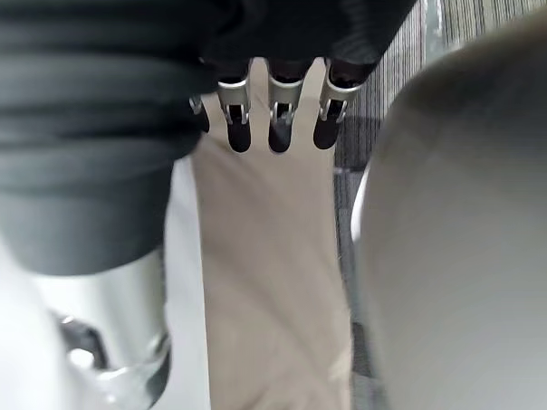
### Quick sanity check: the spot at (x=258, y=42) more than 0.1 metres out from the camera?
no

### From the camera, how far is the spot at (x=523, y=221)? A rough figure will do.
0.15 metres

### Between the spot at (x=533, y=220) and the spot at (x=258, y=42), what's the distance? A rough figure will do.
0.16 metres

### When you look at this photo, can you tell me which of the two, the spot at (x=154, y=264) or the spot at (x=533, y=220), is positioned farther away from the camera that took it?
the spot at (x=533, y=220)

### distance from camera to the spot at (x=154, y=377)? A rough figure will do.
0.08 metres

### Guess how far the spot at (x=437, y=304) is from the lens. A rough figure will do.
0.18 metres

